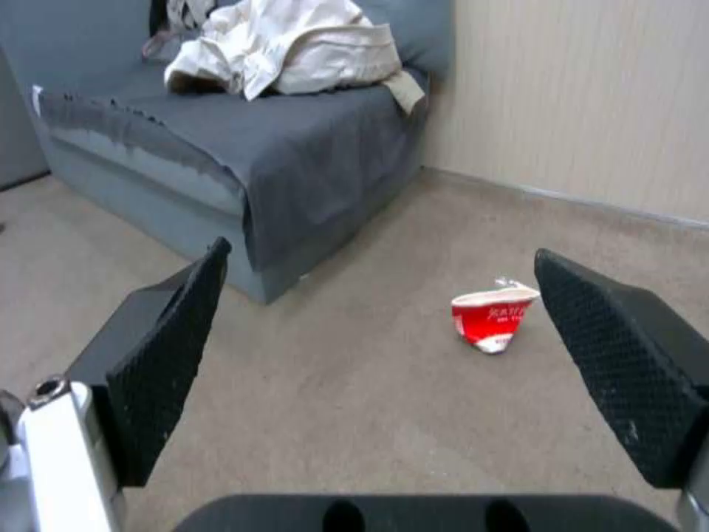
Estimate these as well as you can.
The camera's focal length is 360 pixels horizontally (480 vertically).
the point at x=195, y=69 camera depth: 92.9cm
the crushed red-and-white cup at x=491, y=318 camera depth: 66.5cm
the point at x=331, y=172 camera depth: 80.4cm
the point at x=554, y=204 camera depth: 107.7cm
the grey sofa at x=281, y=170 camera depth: 69.1cm
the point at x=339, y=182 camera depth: 83.2cm
